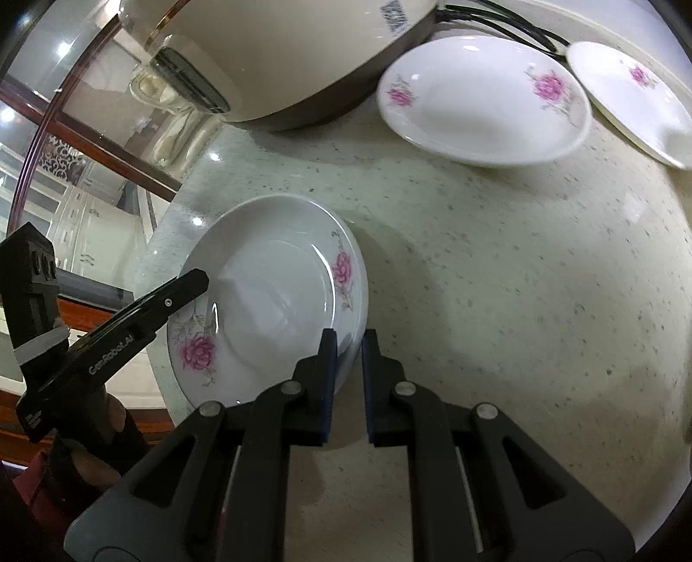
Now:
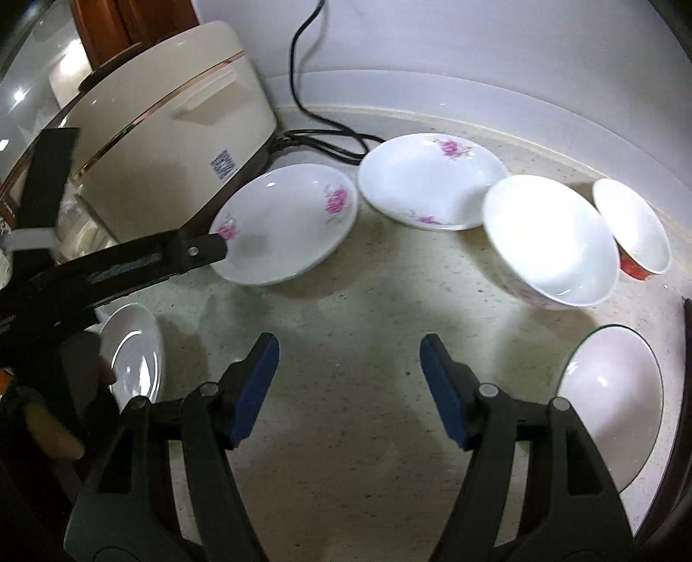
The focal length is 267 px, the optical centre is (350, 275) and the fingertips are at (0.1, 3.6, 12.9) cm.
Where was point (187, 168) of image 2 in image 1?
[354, 4]
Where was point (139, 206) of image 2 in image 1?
[279, 52]
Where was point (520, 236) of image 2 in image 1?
out of view
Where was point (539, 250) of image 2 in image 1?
out of view
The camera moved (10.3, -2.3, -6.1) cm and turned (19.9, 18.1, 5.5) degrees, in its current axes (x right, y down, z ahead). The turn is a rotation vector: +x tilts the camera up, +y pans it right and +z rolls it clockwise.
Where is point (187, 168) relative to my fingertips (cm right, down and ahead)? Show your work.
Same point in image 1: (354, 4)
Lens distortion: too large to triangulate
Estimated depth ≈ 20.7 cm
Right of the camera ≈ -15.7 cm
Down from the camera ≈ -10.3 cm
From the fingertips = (right, down, depth) − fingertips = (-15.7, -10.3, 20.7) − (0.1, 3.6, 12.9) = (-15.8, -13.9, 7.8) cm
Between the fingers? no
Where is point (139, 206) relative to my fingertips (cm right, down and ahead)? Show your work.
Same point in image 1: (279, 52)
Lens distortion: too large to triangulate
Estimated depth ≈ 19.1 cm
Right of the camera ≈ -20.4 cm
Down from the camera ≈ -6.6 cm
From the fingertips = (right, down, depth) − fingertips = (-20.4, -6.6, 19.1) − (0.1, 3.6, 12.9) = (-20.5, -10.2, 6.2) cm
Between the fingers? no
